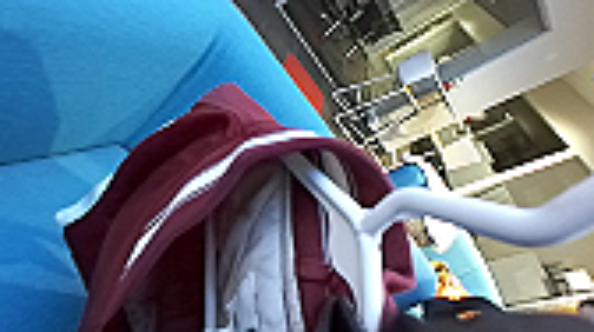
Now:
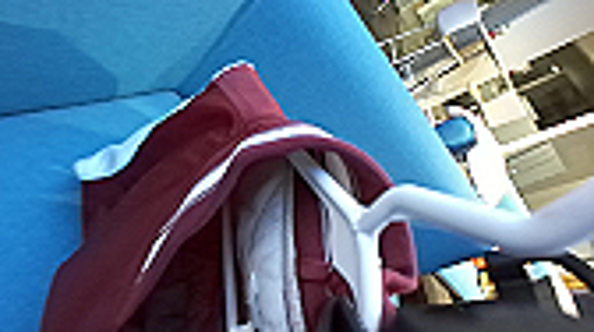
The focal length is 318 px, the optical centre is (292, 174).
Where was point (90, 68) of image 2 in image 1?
[29, 133]
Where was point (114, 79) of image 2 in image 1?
[57, 139]
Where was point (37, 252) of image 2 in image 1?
out of view
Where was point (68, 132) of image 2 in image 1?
[3, 190]
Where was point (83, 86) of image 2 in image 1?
[22, 147]
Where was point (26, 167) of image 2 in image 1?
out of view
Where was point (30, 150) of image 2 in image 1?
out of view
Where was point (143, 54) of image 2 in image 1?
[86, 118]
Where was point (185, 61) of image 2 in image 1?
[132, 121]
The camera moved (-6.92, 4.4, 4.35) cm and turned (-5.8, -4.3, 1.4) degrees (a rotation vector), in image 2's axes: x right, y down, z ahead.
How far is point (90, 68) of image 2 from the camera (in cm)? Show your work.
In image 1: (29, 133)
Lens distortion: small
With the camera's turn undone = (29, 133) rotated by (5.8, 4.3, -1.4) degrees = (62, 109)
Disparity in y = 109 - 68 = 41 px
Pixels from centre = 109 - 174 = -65 px
Depth = (focal length * move down - pixels from centre * move ahead) / disparity = (318 * 4.4 - (-65) * 4.35) / 41 = (1399.2 - (-282.75)) / 41 = 1681.95 / 41 = 41.0 cm
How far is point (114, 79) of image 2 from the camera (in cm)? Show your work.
In image 1: (57, 139)
Lens distortion: small
With the camera's turn undone = (57, 139) rotated by (5.8, 4.3, -1.4) degrees = (88, 114)
Disparity in y = 114 - 79 = 35 px
Pixels from centre = 114 - 174 = -60 px
Depth = (focal length * move down - pixels from centre * move ahead) / disparity = (318 * 4.4 - (-60) * 4.35) / 35 = (1399.2 - (-261)) / 35 = 1660.2 / 35 = 47.4 cm
